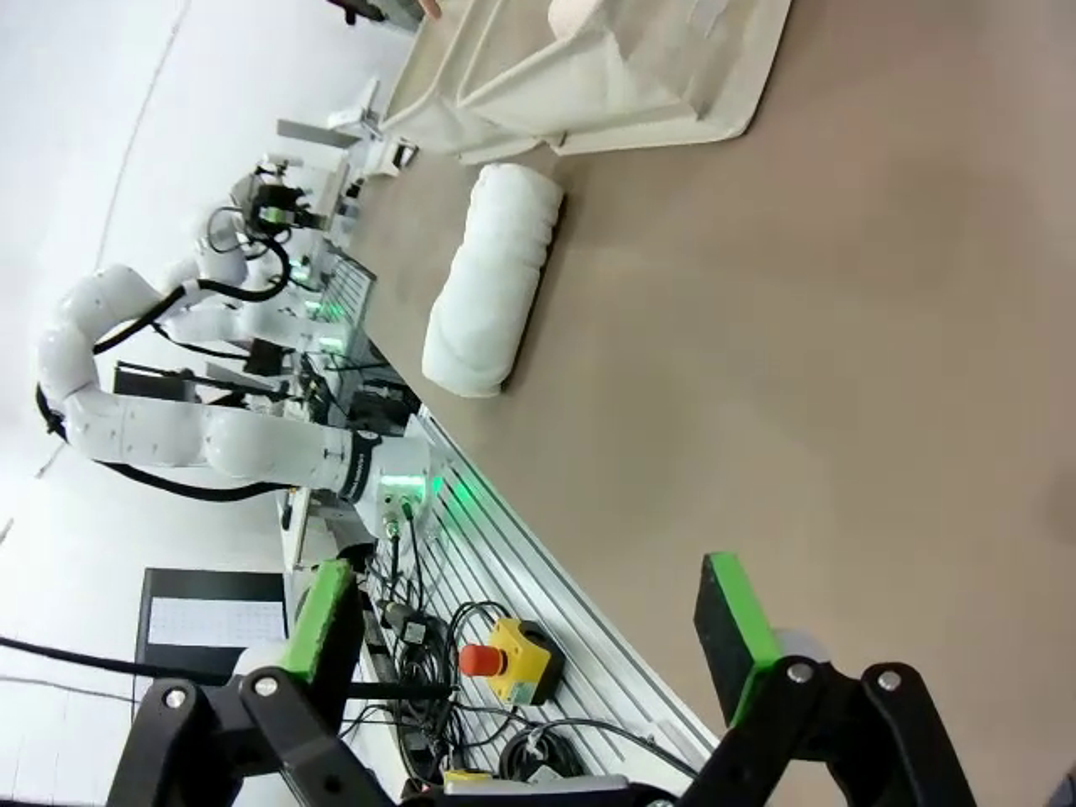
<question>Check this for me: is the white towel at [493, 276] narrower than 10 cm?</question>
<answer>yes</answer>
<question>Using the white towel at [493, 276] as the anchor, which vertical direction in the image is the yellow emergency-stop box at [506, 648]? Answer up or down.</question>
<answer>down</answer>
